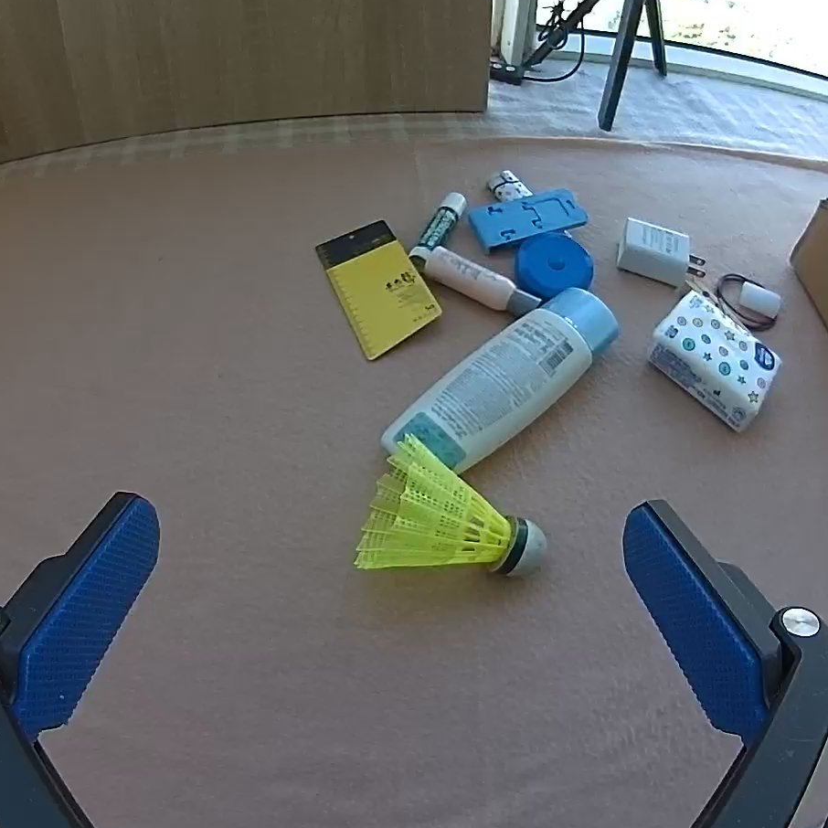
After a horizontal flip (left swapped with right), which half of the image would the patterned tissue pack be in, right or left? -> left
Were this image turned on its side clockwise, would the patterned tissue pack be shown above or below the yellow notepad? -> below
Cutting a taut straight cable from the camera to each object, which object, the yellow shuttlecock or the yellow notepad, gets the shorter cable? -> the yellow shuttlecock
Compared with the yellow notepad, does the yellow shuttlecock need the focus ring turned more toward infinity? -> no
If this photo were rotated 90 degrees counterclockwise, would the yellow notepad be below or above the blue cap at (x=583, y=319)? -> below
